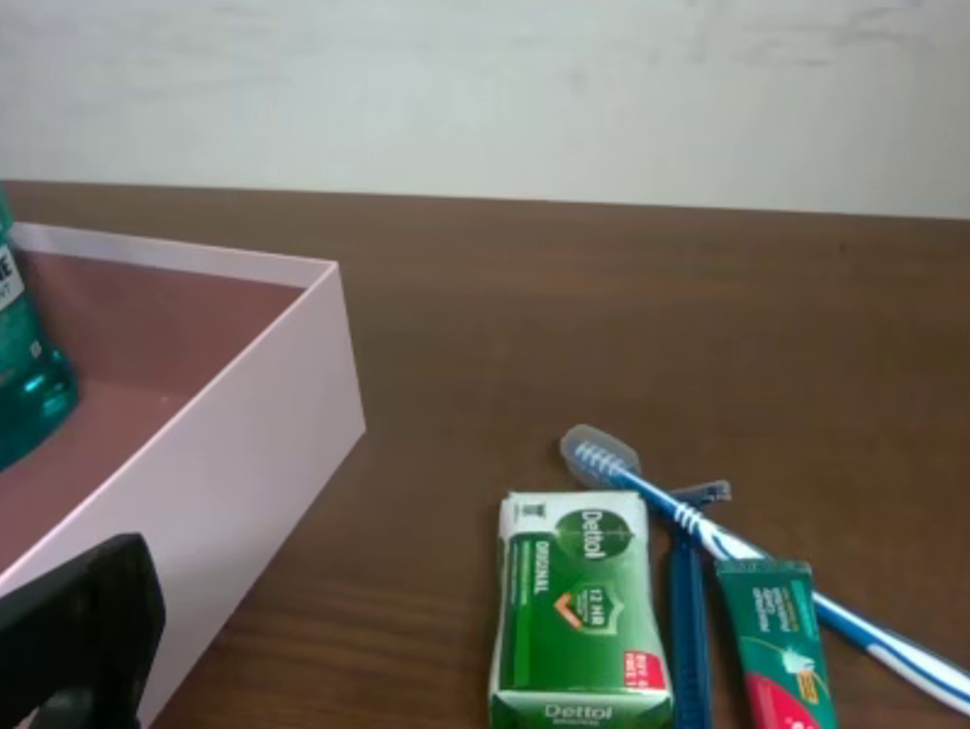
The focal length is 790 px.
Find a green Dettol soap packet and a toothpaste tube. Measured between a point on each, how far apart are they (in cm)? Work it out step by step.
Green Dettol soap packet: pixel (581, 676), depth ≈ 23.7 cm
Toothpaste tube: pixel (766, 583), depth ≈ 28.0 cm
Gap across the image ≈ 6.9 cm
Depth gap = 28.0 - 23.7 = 4.3 cm
Total distance = √(gap across the image² + depth gap²) = √(6.9² + 4.3²) = 8.1 cm
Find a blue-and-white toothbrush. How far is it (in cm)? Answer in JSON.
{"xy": [603, 462], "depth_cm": 33.1}
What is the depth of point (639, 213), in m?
0.616
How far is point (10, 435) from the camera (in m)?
0.360
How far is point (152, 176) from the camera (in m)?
0.677
